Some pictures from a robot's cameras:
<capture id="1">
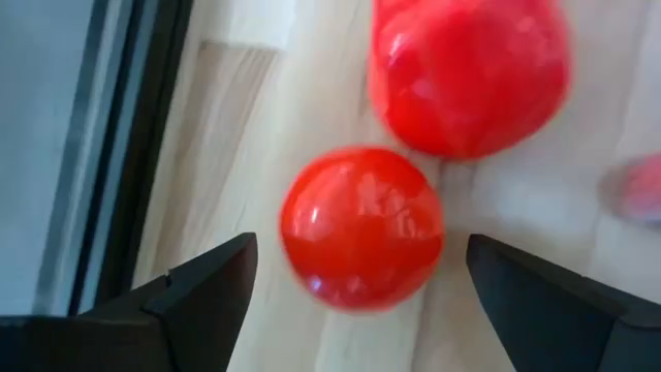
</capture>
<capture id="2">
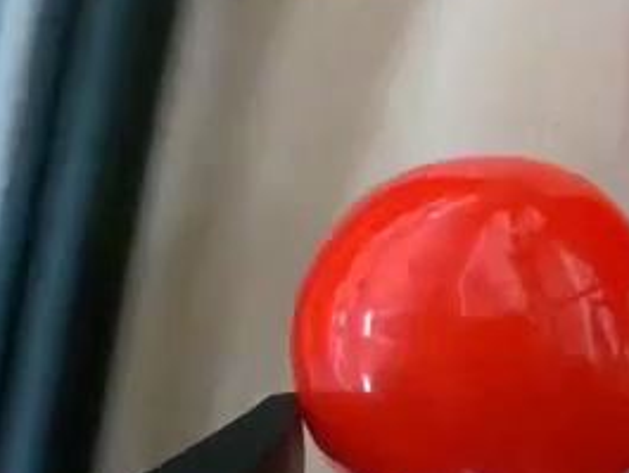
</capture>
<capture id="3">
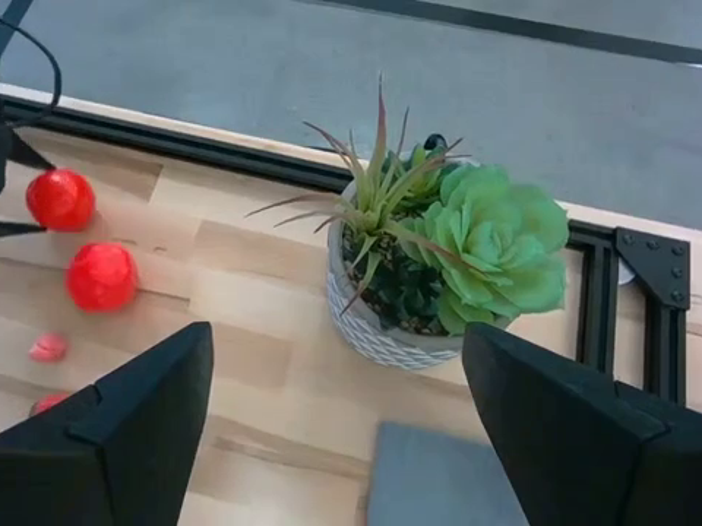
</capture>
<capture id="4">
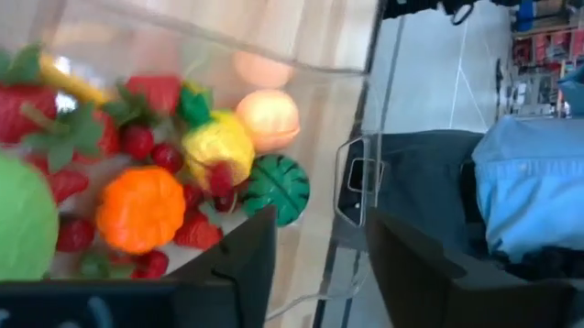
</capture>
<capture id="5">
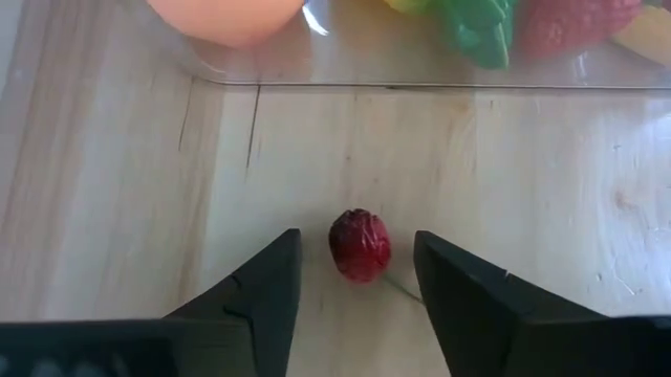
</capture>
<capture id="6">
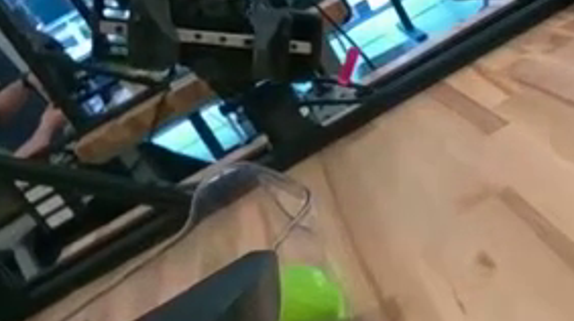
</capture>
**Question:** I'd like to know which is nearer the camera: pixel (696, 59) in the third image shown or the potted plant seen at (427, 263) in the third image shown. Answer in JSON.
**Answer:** {"estimate": "potted plant seen at (427, 263) in the third image shown"}

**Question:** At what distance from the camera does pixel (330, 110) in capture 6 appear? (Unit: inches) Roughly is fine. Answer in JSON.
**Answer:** {"estimate_in": 30}

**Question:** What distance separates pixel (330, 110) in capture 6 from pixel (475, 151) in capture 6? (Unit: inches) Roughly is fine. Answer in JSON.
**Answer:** {"estimate_in": 10}

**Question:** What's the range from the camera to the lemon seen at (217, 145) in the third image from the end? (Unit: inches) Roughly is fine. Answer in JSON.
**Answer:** {"estimate_in": 8}

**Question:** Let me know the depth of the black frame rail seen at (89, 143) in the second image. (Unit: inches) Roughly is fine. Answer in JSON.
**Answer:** {"estimate_in": 6}

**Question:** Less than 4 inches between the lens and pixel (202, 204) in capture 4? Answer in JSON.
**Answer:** {"estimate": false}

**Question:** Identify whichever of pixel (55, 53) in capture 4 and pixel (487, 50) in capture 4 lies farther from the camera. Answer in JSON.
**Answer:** {"estimate": "pixel (487, 50) in capture 4"}

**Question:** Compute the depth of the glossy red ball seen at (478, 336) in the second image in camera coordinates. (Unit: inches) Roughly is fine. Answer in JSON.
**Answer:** {"estimate_in": 4}

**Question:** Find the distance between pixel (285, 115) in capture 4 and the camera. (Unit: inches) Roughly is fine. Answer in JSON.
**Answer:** {"estimate_in": 10}

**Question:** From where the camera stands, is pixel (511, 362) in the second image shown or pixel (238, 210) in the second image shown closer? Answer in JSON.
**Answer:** {"estimate": "pixel (511, 362) in the second image shown"}

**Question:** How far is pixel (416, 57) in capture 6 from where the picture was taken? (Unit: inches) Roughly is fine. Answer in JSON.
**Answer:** {"estimate_in": 30}

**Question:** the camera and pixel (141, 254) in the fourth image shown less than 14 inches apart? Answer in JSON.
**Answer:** {"estimate": true}

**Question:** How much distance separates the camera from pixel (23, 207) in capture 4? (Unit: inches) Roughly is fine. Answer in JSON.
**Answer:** {"estimate_in": 5}

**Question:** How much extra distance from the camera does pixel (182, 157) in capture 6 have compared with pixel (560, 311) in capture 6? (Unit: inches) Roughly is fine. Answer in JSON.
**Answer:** {"estimate_in": 53}

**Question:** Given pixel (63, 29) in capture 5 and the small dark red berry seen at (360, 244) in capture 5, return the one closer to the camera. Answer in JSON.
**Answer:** {"estimate": "small dark red berry seen at (360, 244) in capture 5"}

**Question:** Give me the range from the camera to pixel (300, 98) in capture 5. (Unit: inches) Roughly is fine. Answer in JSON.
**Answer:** {"estimate_in": 5}

